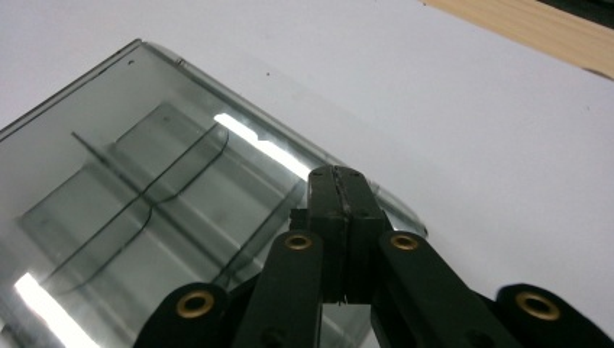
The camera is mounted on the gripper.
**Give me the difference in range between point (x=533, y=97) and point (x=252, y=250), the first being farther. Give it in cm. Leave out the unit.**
5.2

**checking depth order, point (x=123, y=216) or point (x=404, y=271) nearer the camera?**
point (x=404, y=271)

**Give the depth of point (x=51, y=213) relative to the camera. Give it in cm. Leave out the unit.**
17.8

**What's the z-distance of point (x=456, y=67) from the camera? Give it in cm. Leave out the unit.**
23.5

